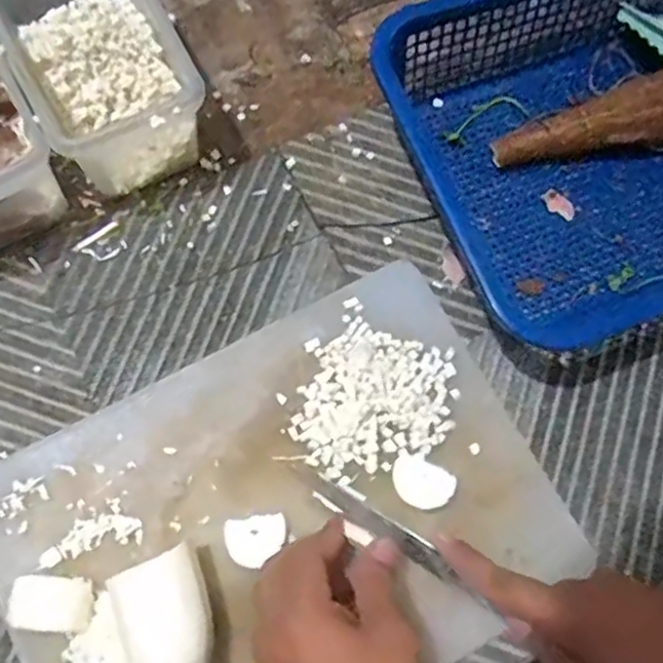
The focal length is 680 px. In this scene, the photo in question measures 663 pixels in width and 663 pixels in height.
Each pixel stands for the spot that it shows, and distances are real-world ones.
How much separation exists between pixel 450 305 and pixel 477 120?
156 millimetres

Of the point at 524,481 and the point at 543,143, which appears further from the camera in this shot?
the point at 543,143

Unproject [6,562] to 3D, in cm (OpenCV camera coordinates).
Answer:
(-20.4, 14.6, 42.8)

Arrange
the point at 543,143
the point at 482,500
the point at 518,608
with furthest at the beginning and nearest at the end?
the point at 543,143, the point at 482,500, the point at 518,608

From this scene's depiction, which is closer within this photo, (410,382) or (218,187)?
(410,382)

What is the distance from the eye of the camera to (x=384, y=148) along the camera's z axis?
528 millimetres

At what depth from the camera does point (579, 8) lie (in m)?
0.517

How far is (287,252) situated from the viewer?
50.5cm

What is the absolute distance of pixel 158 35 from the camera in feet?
1.534

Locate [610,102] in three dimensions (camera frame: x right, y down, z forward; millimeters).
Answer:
(205, -169, 499)

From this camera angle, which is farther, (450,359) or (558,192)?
(558,192)

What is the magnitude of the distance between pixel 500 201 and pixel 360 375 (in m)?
0.177

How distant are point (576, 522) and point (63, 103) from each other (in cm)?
46.2

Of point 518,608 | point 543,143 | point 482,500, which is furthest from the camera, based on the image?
point 543,143

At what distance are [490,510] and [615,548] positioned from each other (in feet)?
0.278

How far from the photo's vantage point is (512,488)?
17.84 inches

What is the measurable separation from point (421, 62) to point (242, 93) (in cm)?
14.6

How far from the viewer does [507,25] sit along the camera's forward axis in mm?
504

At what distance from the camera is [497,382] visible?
47.7 cm

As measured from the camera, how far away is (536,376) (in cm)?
48.2

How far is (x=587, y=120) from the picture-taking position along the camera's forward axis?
19.56 inches

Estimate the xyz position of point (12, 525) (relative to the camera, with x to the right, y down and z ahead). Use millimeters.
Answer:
(-203, 124, 433)

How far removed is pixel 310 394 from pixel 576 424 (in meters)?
0.187
